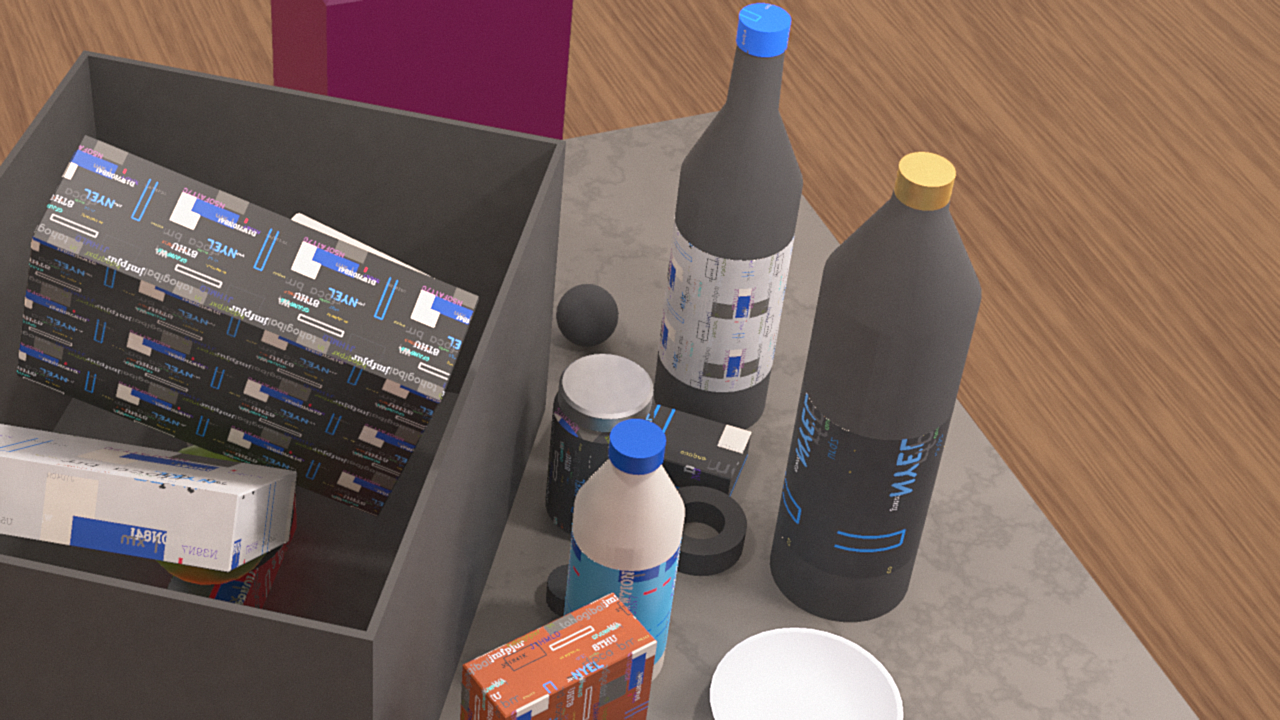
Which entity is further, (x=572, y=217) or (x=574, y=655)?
(x=572, y=217)

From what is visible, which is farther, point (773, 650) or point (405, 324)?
point (773, 650)

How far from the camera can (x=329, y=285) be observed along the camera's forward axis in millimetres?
1043

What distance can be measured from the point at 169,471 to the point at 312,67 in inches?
59.56

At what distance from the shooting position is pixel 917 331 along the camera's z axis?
114.3 centimetres

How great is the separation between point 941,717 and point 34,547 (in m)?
0.549

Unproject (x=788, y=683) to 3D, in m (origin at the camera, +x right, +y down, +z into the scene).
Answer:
(0.087, 0.190, 1.253)

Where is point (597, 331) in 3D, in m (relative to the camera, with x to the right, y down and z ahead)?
(-0.029, -0.019, 1.439)

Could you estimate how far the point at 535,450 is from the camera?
1.385 metres

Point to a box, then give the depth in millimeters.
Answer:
(235, 326), 1028 millimeters

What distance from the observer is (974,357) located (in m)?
2.814

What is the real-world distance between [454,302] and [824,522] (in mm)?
302

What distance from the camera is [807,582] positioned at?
1286 mm

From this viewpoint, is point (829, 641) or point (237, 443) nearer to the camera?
point (237, 443)

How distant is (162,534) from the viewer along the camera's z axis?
104.3 centimetres

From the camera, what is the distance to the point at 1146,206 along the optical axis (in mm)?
3095

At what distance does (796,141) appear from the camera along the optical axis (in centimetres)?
314.0

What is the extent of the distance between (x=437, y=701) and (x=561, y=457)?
0.574ft
